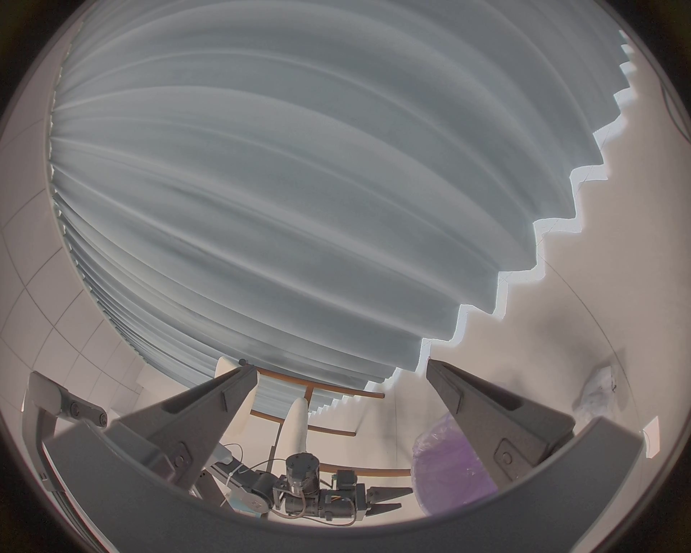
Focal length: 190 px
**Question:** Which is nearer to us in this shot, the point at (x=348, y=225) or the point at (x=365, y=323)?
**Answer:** Closer: the point at (x=348, y=225)

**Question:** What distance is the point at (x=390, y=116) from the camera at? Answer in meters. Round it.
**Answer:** About 0.26 metres.

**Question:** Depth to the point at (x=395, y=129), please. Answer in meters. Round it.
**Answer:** Its depth is about 0.27 metres.

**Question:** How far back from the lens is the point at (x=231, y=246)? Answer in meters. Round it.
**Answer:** 0.45 metres or so.

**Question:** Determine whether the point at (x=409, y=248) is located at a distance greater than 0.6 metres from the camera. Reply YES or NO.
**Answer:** NO

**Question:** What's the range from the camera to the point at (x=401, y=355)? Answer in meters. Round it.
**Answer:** Looks like 0.69 metres.

